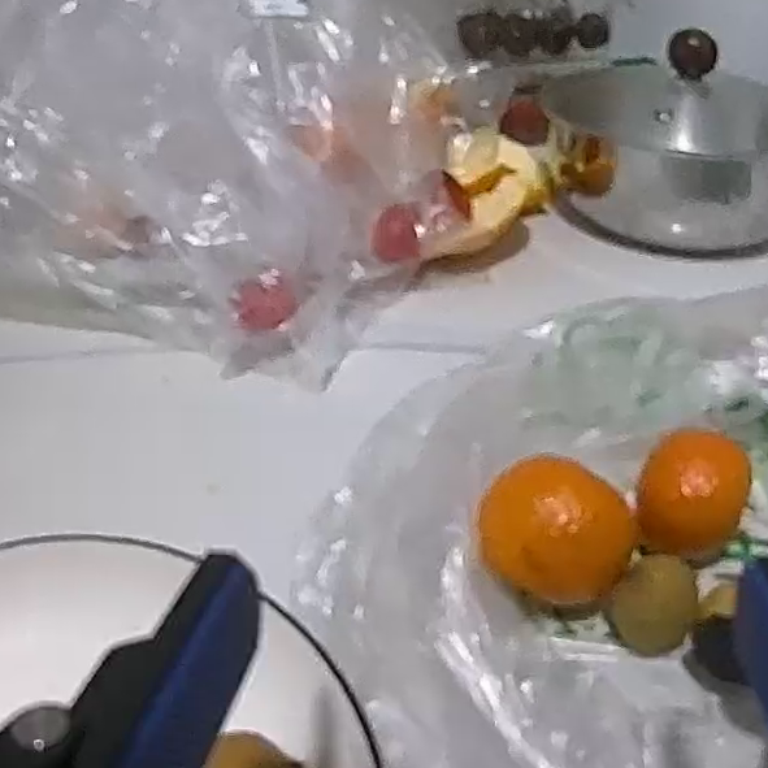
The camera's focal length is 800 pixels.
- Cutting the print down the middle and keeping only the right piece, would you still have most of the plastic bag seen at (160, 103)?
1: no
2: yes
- 1: no
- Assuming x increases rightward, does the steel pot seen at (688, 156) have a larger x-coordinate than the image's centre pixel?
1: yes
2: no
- 1: yes
